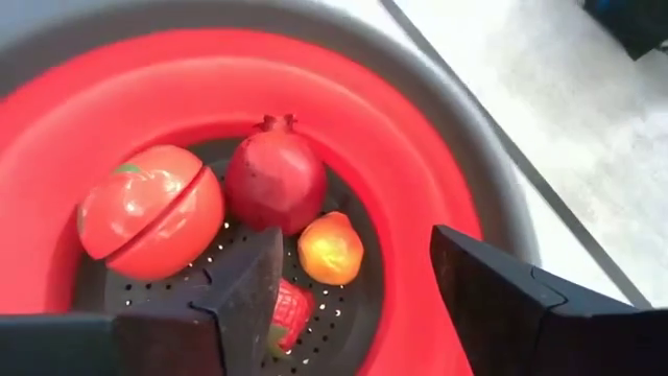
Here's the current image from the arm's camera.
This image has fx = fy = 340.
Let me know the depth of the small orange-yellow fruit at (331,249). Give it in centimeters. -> 14.8 cm.
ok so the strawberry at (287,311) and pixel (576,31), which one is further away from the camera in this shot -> Pixel (576,31).
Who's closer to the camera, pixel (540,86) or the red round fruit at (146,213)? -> The red round fruit at (146,213).
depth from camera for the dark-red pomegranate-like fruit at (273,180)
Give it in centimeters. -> 14.1 cm.
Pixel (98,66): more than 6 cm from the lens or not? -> Yes.
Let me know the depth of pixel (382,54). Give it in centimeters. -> 14.0 cm.
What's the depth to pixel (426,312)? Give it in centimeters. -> 14.5 cm.
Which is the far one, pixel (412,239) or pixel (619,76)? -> Pixel (619,76).
